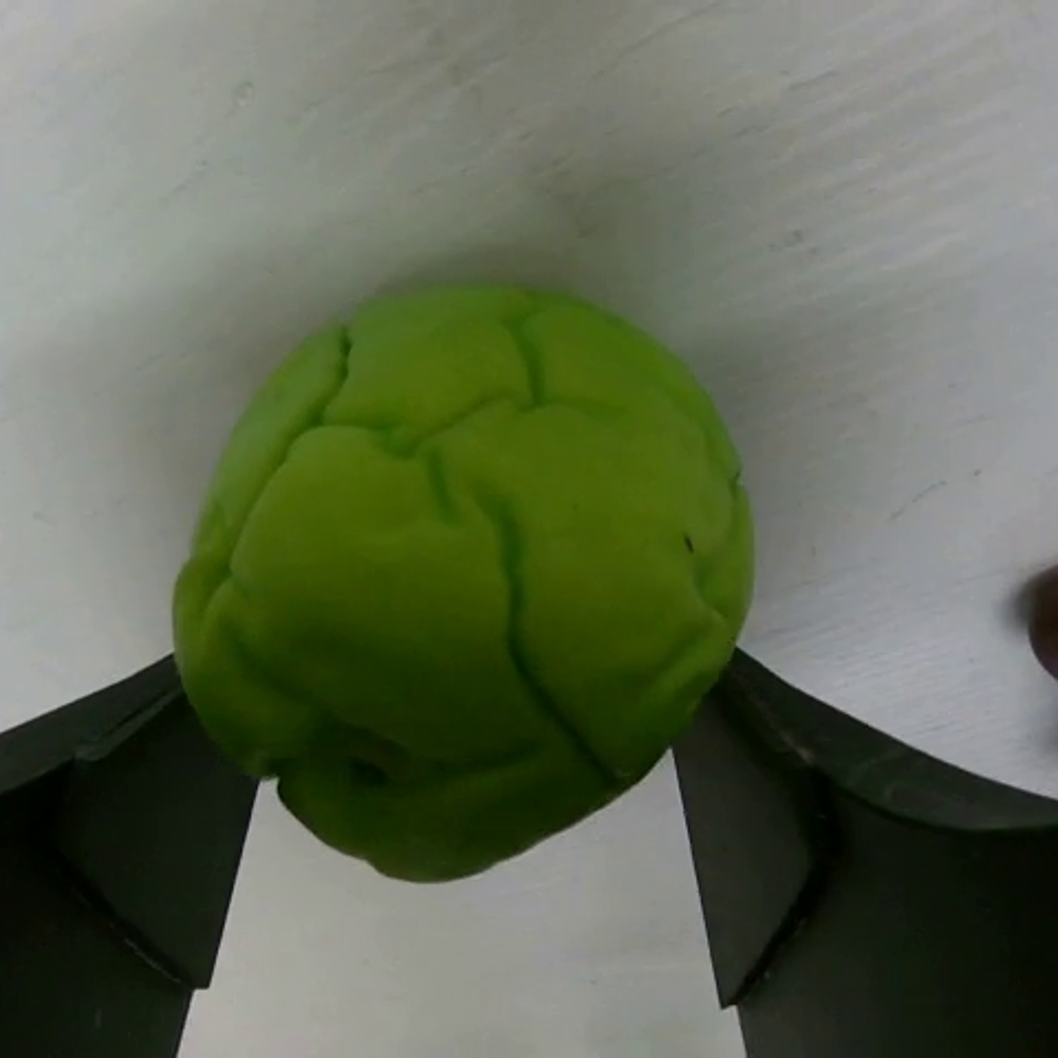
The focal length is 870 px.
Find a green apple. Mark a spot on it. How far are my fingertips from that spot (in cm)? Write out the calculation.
Where the fingertips would meet: at (467, 635), depth ≈ 14.9 cm
Green apple: at (468, 574), depth ≈ 8.4 cm
Forward = object depth − fingertip depth = 8.4 − 14.9 = -6.5 cm
Right of the fingertips ≈ 0.2 cm
Down from the fingertips ≈ -1.3 cm
Distance = √(forward² + right² + down²) = √((-6.5)² + 0.2² + (-1.3)²) = 6.6 cm
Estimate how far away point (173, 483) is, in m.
0.142
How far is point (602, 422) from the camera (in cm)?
9.2
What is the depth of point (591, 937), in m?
0.246
